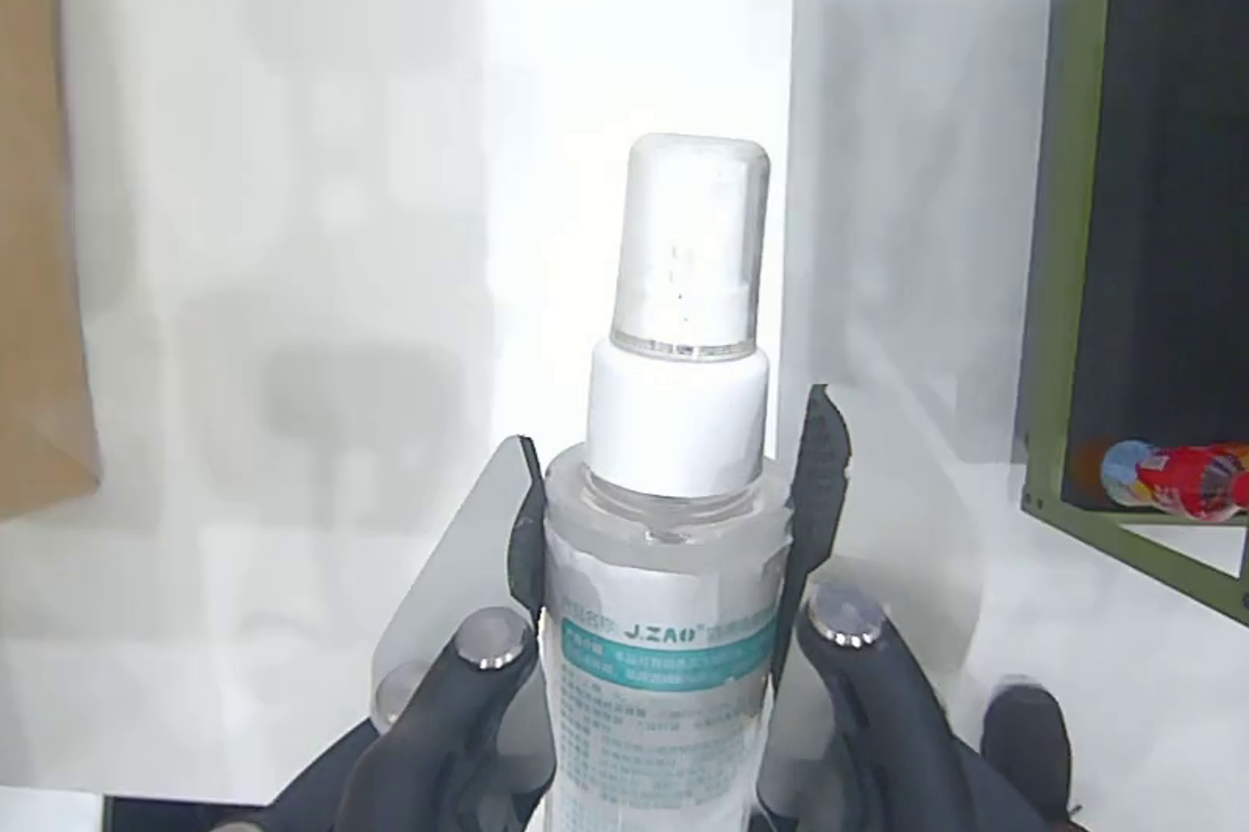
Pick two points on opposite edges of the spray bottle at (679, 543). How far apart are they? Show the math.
Physical size ≈ 3.5 cm
Endpoints: (545, 536), (788, 549)
Apparent size = √((788 − 545)² + (549 − 536)²) = 243 px
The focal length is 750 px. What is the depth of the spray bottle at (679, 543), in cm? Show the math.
Distance from the camera = focal length × physical size ÷ apparent size = 750 × 3.5 ÷ 243 = 10.8 cm
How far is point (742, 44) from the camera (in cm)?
25.5
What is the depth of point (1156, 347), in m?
0.742
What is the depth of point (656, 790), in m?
0.114
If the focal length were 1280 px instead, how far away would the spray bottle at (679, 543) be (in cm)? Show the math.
Distance from the camera = focal length × physical size ÷ apparent size = 1280 × 3.5 ÷ 243 = 18.4 cm
